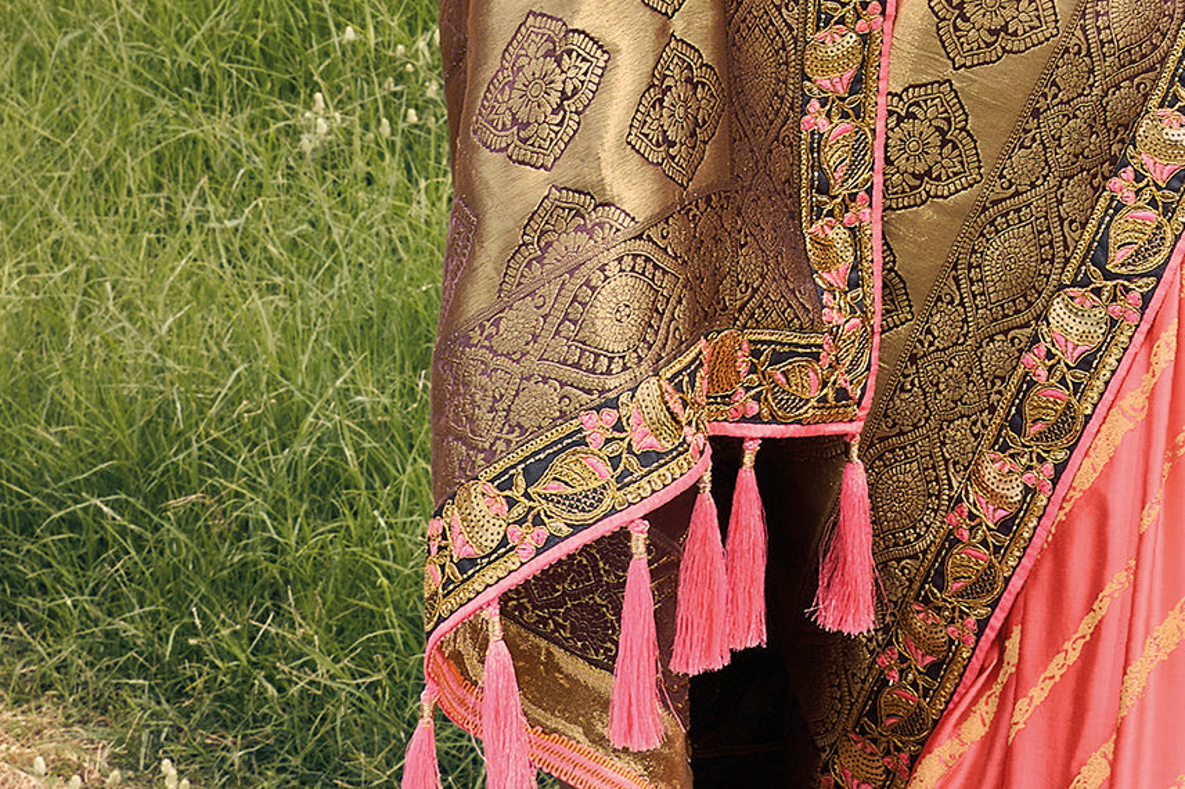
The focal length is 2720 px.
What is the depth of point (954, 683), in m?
1.238
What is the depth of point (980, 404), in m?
1.237
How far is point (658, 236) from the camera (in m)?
1.160
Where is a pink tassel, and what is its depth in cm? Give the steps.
Location: (637, 655)
Opposite edges: (634, 748), (640, 519)
Span in pixels = √((640 - 634)² + (748 - 519)²) = 229 px
True span ≈ 9.6 cm
Depth = focal length · true span / span in pixels = 2720 · 9.6 / 229 = 114.0 cm
